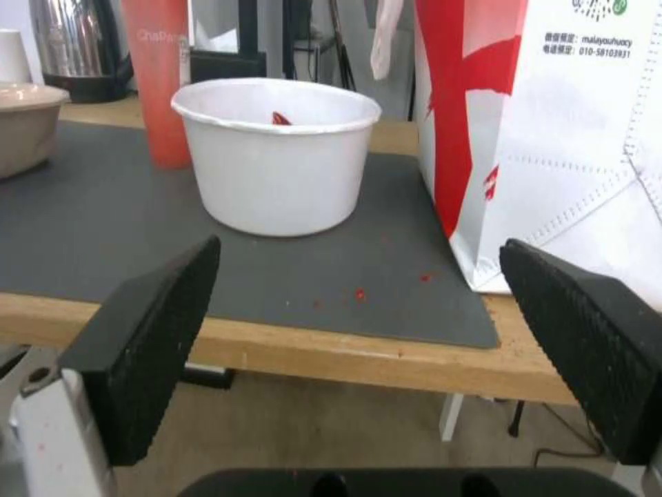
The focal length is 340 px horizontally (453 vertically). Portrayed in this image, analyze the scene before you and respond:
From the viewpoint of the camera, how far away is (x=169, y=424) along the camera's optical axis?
1.119m

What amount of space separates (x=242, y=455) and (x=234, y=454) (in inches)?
0.96

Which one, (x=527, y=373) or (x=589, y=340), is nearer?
(x=589, y=340)

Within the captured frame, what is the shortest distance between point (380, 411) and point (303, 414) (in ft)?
0.964

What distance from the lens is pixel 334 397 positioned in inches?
50.28

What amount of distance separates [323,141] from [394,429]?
109.5cm

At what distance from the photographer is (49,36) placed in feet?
2.274

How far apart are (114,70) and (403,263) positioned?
0.783m

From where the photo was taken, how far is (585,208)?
27.0 centimetres

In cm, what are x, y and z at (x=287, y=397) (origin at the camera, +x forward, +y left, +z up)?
(125.8, 16.7, -42.1)

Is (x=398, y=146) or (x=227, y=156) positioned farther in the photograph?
(x=398, y=146)

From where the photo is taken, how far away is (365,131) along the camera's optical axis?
13.55 inches

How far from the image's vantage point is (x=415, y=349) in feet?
0.840

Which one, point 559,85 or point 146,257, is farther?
point 146,257

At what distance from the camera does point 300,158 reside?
31.3 centimetres

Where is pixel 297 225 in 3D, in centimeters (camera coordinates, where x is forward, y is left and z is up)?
(35.1, 3.6, 1.8)

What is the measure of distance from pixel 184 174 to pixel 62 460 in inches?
17.88

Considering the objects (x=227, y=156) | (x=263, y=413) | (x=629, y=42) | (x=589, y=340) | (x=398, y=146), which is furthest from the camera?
(x=263, y=413)

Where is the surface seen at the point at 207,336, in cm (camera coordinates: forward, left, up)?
(25.1, 9.4, -5.0)

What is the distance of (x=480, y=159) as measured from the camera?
0.280 m

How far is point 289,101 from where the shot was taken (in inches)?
19.56

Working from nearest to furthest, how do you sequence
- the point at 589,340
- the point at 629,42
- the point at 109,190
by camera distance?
the point at 589,340, the point at 629,42, the point at 109,190

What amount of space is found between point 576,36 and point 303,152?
0.217 meters
